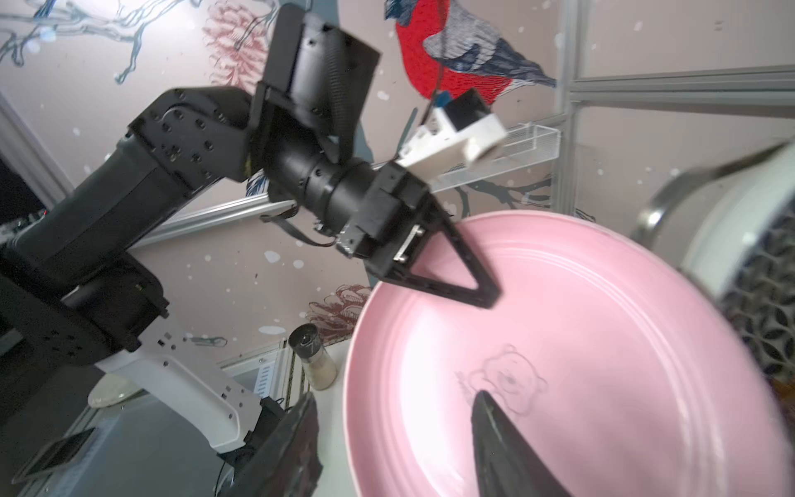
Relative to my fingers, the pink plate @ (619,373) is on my right.
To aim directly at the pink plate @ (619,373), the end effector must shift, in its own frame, down.
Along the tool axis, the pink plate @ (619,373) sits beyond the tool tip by 4.0 centimeters.
